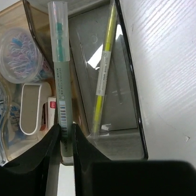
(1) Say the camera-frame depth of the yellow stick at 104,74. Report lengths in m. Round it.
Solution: Close to 0.21 metres.
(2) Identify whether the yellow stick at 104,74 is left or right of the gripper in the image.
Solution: Right, as far as I can tell.
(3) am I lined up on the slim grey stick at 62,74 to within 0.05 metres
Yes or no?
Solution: yes
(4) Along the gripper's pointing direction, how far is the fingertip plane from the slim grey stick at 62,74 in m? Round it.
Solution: Something like 0.02 metres.
